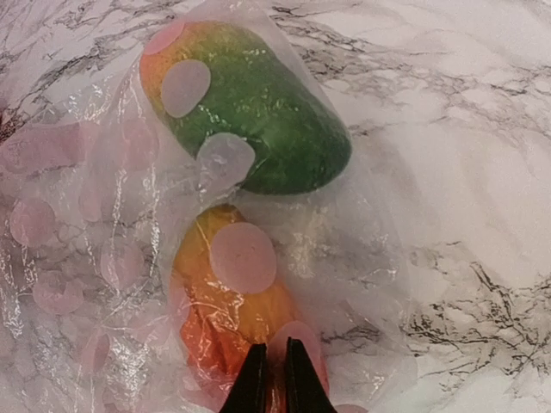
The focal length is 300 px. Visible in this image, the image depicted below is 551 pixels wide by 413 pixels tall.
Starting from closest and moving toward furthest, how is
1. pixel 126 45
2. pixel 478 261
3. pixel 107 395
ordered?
pixel 478 261 → pixel 107 395 → pixel 126 45

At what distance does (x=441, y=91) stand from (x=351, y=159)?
0.232 ft

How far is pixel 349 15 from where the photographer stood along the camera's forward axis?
0.161 metres

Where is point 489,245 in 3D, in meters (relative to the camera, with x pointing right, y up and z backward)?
(0.116, -0.022, -0.125)

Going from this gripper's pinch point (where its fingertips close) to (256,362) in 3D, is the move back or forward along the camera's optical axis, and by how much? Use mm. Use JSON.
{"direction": "back", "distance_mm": 17}

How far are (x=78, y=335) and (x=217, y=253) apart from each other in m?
0.143

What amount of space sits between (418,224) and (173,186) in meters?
0.131

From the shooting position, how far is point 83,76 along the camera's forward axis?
0.199 m

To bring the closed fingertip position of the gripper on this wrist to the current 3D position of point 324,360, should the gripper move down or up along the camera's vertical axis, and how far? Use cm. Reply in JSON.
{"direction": "down", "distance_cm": 2.6}

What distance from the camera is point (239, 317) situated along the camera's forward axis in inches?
3.80

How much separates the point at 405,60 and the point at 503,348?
0.571 ft

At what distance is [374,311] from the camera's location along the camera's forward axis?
13.2cm

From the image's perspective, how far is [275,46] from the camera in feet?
0.545

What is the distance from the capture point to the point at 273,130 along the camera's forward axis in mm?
104

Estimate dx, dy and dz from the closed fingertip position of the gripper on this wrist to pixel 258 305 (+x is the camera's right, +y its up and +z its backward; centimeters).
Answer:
(-0.6, 1.6, -0.6)

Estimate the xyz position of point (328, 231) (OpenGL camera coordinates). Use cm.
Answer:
(2.9, -1.3, -14.3)

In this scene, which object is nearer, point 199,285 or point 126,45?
point 199,285

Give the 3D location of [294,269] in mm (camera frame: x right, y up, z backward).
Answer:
(12, -32, -141)

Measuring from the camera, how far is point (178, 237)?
152 millimetres

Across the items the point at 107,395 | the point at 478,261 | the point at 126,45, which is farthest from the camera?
the point at 126,45

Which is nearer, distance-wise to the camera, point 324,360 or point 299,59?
point 324,360

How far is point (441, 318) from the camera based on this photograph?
0.409 feet

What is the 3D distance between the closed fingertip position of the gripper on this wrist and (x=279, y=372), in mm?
10

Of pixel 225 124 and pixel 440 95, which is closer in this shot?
pixel 225 124

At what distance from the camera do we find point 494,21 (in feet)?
0.463

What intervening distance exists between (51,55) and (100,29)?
0.231 feet

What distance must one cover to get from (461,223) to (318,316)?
0.285ft
